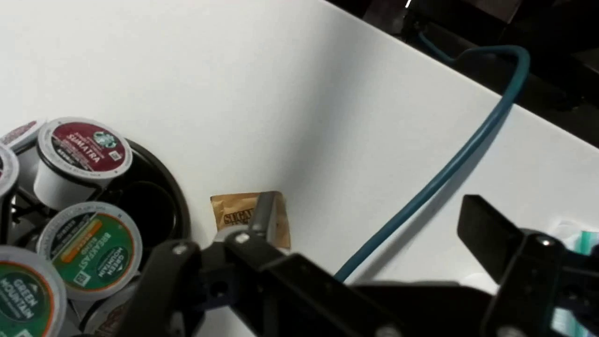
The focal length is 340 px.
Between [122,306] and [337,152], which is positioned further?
[337,152]

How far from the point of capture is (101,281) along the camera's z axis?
176 millimetres

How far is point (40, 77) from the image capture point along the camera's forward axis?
28.3cm

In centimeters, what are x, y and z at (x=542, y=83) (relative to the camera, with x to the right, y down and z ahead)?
(73.7, -26.5, 105.4)

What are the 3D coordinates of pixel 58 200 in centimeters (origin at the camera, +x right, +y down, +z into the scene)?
(-14.8, 1.9, 21.0)

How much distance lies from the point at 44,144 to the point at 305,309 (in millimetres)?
188

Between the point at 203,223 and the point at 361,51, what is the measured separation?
0.626ft

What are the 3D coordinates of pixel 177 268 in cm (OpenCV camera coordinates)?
(-3.5, 2.8, 9.8)

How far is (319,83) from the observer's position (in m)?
0.264

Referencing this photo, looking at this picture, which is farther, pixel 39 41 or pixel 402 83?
pixel 39 41

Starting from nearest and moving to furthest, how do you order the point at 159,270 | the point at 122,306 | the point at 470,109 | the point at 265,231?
the point at 159,270, the point at 265,231, the point at 122,306, the point at 470,109

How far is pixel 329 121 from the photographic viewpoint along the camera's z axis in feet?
0.882

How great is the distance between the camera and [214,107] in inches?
10.84

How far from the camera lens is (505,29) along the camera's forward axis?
896mm

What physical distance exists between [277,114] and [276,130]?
0.041 feet

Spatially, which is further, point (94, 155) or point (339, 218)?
point (339, 218)

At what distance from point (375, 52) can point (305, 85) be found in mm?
57

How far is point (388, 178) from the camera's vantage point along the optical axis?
273mm

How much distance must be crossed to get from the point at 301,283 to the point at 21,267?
11.7 cm

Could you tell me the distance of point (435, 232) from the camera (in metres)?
0.275

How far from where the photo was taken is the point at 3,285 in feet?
0.417

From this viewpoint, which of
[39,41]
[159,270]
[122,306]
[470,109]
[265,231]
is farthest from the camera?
[39,41]

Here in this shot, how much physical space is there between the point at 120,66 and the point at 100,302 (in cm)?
18.0
